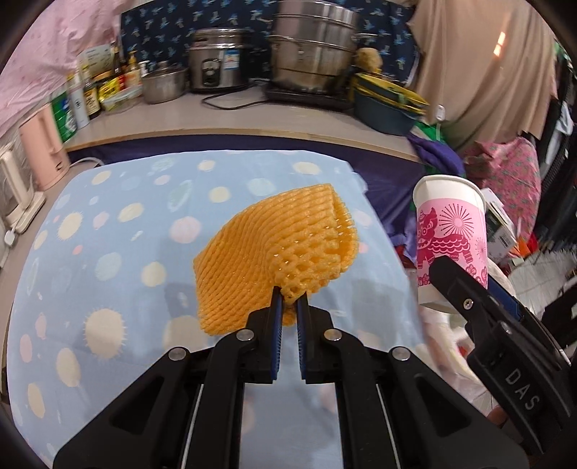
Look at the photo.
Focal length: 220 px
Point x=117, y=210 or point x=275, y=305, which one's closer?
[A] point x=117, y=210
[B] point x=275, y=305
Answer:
[B]
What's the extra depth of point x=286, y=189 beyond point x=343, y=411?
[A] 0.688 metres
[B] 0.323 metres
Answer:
[B]
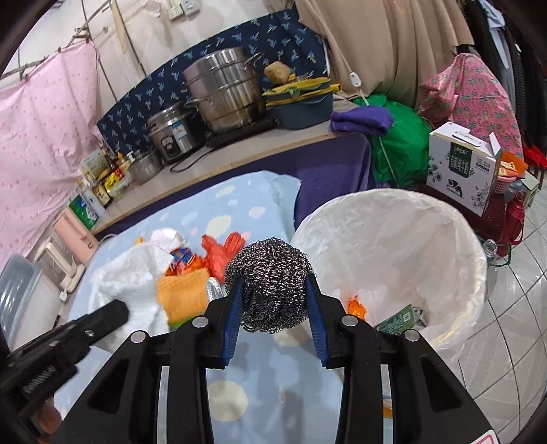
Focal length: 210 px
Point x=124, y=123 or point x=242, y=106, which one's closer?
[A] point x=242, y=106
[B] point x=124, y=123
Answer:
[A]
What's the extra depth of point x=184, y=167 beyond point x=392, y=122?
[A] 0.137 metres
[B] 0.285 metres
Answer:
[B]
